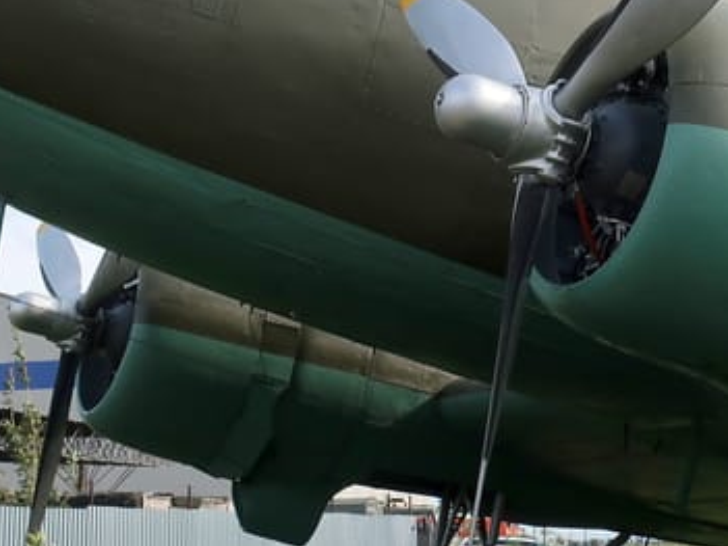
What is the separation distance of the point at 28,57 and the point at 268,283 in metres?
1.70

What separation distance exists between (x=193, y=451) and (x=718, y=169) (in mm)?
5949

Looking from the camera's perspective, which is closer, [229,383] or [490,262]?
[490,262]

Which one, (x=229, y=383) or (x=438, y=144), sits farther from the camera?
(x=229, y=383)

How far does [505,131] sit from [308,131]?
4.08ft

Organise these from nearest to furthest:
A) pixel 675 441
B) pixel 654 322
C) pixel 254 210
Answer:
pixel 654 322 < pixel 254 210 < pixel 675 441

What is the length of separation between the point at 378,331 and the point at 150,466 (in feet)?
148

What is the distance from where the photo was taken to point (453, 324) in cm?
808

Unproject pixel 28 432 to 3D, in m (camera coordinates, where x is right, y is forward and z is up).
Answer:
(-5.64, 27.43, -2.71)

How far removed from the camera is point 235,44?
22.6ft

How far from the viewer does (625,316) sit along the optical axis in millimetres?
6244

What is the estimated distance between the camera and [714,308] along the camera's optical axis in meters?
6.12

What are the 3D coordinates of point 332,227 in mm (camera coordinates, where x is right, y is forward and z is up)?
(-140, 7444, 214)

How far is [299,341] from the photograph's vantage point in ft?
36.6

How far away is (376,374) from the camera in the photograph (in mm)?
11270

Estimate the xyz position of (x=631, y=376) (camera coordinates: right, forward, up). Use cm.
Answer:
(144, 833, -56)

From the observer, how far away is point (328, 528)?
109 ft

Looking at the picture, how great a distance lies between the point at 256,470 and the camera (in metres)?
11.3

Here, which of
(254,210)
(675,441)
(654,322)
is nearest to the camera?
(654,322)

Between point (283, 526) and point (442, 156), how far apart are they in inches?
193

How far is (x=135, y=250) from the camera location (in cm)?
782

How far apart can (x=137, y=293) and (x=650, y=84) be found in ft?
17.8

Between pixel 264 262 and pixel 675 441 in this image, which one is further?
pixel 675 441
